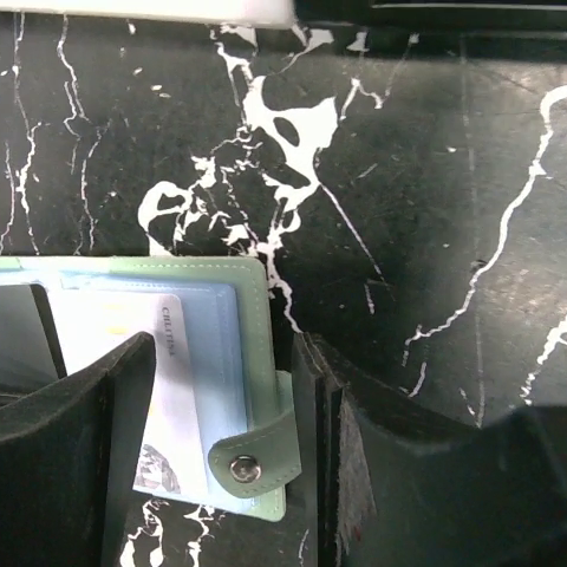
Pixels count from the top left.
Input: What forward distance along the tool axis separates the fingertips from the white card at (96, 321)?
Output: about 18 millimetres
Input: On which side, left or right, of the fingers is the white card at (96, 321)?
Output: left
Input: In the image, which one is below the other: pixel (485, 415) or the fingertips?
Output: pixel (485, 415)
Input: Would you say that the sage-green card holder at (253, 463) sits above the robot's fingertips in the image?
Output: nope
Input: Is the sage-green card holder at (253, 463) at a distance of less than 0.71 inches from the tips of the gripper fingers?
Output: nope
